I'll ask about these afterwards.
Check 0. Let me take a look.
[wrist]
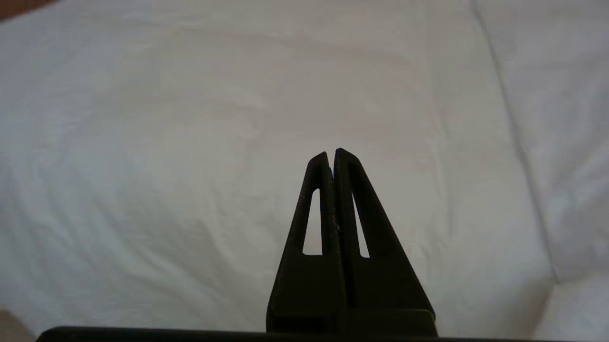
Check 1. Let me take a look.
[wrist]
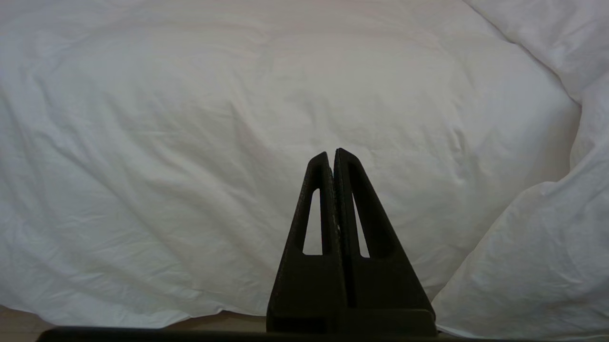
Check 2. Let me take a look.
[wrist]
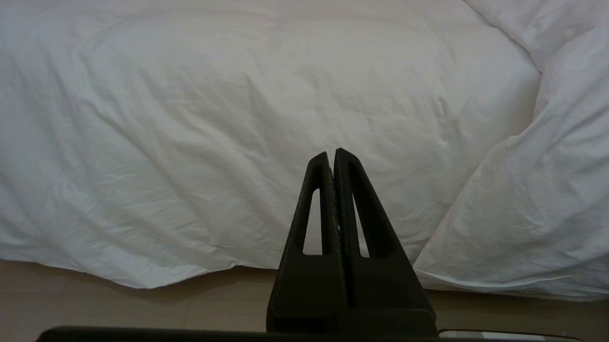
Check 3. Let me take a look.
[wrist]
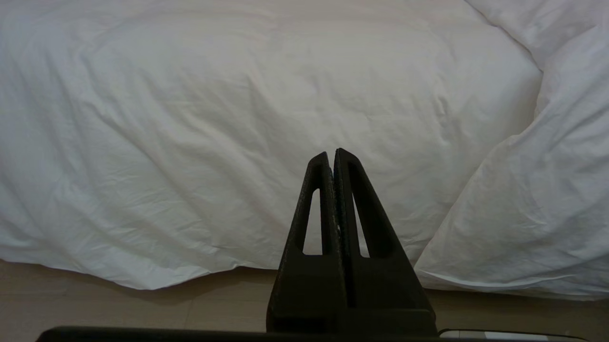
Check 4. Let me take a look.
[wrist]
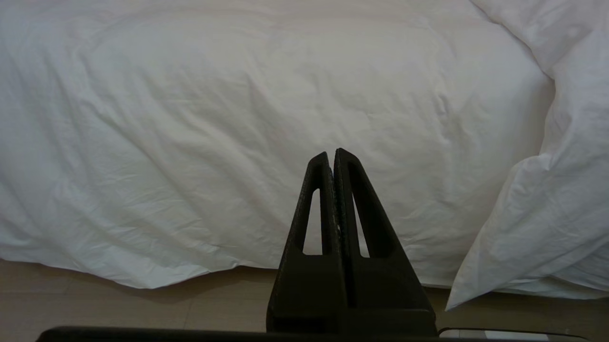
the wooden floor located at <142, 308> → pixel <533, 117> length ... 92.5 cm
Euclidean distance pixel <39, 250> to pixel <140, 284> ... 26.2 cm
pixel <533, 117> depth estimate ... 48.6 cm
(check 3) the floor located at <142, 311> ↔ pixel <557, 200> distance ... 89.2 cm
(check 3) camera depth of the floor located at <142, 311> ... 77.7 cm
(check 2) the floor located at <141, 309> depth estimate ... 77.7 cm
